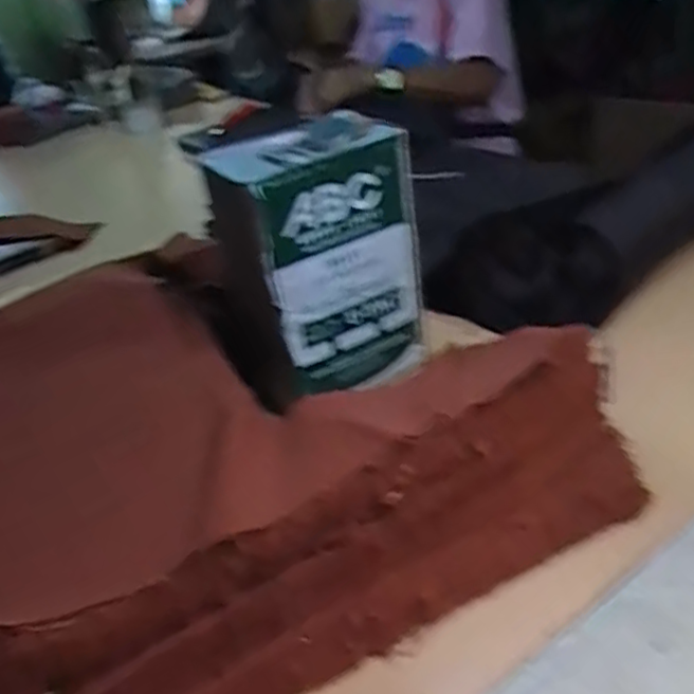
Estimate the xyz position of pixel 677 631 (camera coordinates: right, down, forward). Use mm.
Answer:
(194, 167, 430)

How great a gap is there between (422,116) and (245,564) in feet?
3.666

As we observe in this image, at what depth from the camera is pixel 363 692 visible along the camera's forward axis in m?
0.440

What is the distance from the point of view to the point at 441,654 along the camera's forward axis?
45.1 centimetres

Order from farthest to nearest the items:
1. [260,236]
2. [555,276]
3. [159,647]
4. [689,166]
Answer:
1. [689,166]
2. [555,276]
3. [260,236]
4. [159,647]

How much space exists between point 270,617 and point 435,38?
3.857ft

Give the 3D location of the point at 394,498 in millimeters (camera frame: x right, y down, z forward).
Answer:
(30, 96, 466)

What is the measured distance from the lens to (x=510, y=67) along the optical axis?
4.717ft

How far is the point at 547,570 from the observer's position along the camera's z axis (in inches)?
19.25

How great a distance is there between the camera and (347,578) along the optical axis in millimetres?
450

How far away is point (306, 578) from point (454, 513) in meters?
0.108

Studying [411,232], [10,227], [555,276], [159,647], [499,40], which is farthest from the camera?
[499,40]

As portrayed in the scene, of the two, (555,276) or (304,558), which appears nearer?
(304,558)

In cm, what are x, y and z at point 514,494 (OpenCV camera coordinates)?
(11.5, 10.1, 50.2)

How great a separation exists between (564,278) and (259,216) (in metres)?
0.338

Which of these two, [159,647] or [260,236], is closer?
[159,647]

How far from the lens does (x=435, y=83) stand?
4.440 feet

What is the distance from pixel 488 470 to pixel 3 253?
2.746ft

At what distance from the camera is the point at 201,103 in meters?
1.880

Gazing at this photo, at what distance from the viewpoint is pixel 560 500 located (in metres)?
0.509

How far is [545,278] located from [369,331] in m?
0.201

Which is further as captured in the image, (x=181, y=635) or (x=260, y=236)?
(x=260, y=236)

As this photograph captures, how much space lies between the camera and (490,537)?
1.611 feet
